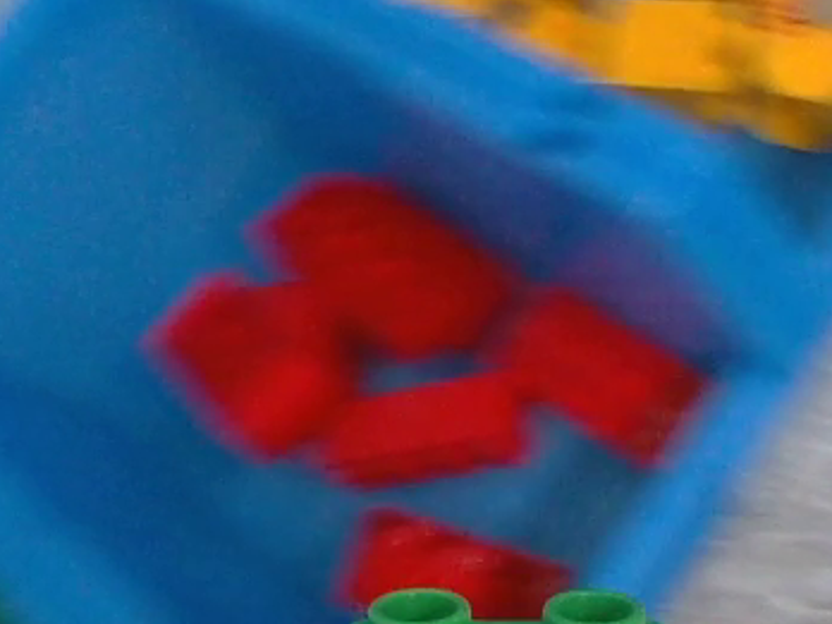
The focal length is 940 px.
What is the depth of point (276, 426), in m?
0.277
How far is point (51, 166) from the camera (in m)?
0.291
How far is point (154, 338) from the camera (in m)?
0.350
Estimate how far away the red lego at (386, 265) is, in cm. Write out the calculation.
Physical size ≈ 7.6 cm
Edge pixels: (292, 195), (479, 335)
Apparent size = sqrt((479 - 292)^2 + (335 - 195)^2) = 234 px
Depth = focal length * physical size / apparent size = 940 * 7.6 / 234 = 30.5 cm
